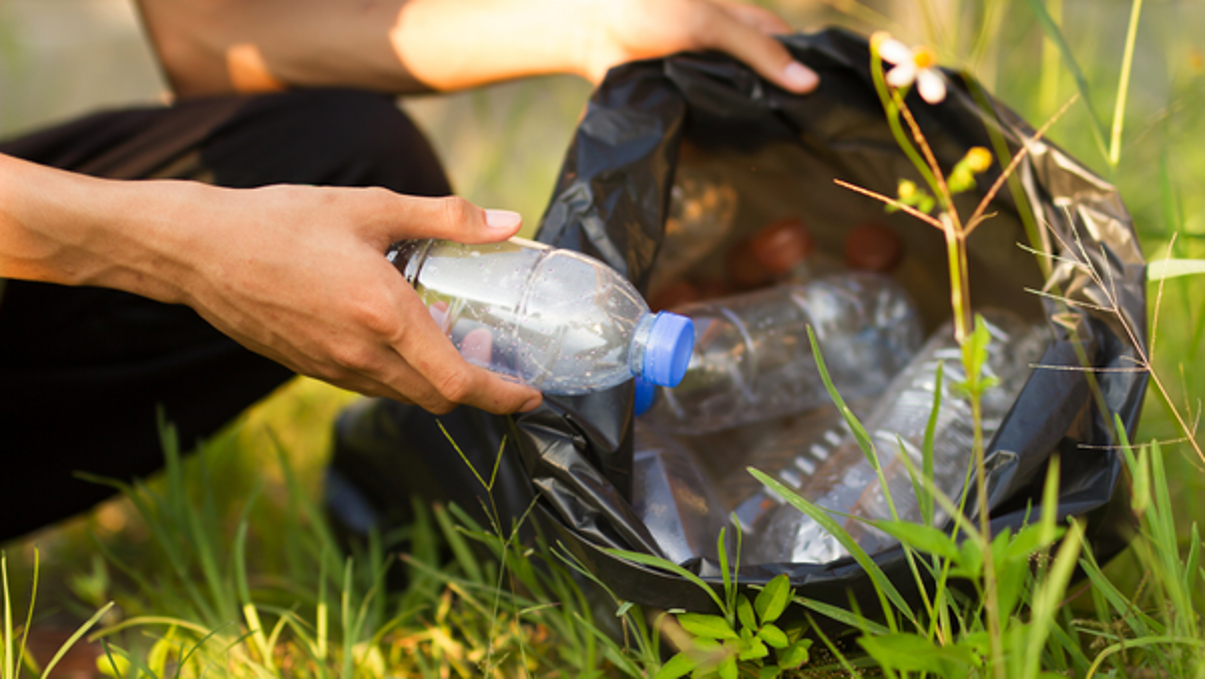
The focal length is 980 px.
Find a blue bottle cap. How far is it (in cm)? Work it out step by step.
Pixel: (669, 350)
Edges: (659, 384), (675, 314)
Size in the image = sqrt((675 - 659)**2 + (384 - 314)**2) = 72 px
True size ~ 3.1 cm
Distance from the camera = focal length * true size / size in the image = 980 * 3.1 / 72 = 42.2 cm
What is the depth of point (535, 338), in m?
0.468
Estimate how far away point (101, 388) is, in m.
0.602
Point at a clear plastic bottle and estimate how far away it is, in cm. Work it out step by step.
Pixel: (908, 428)
Edges: (752, 561), (1045, 328)
Size in the image = sqrt((1045 - 752)**2 + (561 - 328)**2) = 374 px
True size ~ 21.4 cm
Distance from the camera = focal length * true size / size in the image = 980 * 21.4 / 374 = 56.1 cm
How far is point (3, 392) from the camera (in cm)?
57.7
